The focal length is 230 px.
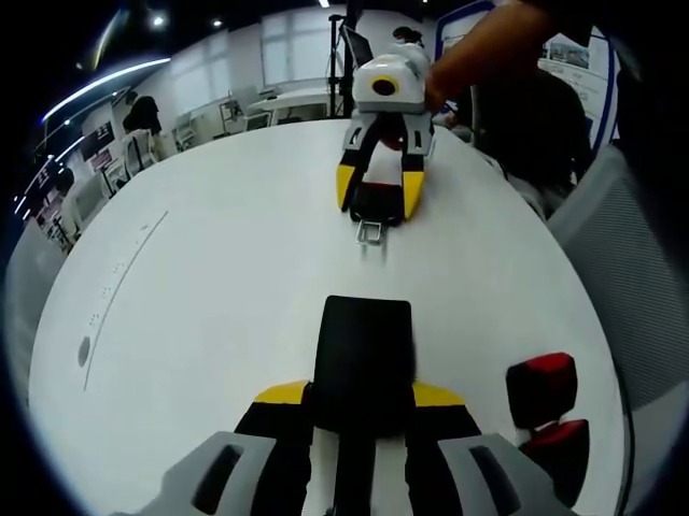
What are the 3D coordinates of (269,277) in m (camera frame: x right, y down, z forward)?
(-0.068, 0.005, 0.176)

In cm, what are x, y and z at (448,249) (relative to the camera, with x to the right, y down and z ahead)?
(8.9, -2.1, 19.8)

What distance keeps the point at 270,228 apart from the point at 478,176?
1.060ft

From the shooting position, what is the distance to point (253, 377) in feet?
0.410

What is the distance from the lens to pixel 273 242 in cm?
20.3

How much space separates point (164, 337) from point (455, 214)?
31.6 centimetres

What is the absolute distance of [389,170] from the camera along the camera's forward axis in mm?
301

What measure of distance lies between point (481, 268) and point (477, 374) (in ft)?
0.327

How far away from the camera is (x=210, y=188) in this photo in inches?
11.38

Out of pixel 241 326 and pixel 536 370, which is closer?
pixel 536 370

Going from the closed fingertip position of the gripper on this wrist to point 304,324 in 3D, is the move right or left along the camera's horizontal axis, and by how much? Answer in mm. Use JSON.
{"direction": "left", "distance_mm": 37}

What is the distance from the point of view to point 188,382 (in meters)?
0.116

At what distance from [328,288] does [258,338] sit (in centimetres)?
6.4

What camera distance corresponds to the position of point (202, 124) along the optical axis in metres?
2.462

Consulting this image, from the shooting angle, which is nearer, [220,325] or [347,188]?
[220,325]

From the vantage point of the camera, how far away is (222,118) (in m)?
2.465

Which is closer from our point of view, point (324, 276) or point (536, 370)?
point (536, 370)

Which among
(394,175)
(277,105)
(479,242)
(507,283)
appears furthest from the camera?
(277,105)

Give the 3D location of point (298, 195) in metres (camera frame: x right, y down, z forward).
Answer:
(-0.065, -0.092, 0.256)

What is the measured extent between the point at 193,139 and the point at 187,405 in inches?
165.91

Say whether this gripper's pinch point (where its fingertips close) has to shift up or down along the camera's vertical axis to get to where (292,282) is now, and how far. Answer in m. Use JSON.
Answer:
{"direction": "up", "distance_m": 0.050}

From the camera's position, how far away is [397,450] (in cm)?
9.8

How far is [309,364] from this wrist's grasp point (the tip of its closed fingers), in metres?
0.036

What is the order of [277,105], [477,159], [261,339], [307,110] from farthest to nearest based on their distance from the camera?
[307,110] > [277,105] > [477,159] > [261,339]

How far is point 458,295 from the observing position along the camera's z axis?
167 millimetres

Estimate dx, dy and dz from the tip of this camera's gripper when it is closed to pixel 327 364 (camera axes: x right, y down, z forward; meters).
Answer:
(-0.015, -0.015, -0.016)

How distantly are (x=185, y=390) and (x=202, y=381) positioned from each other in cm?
1.8
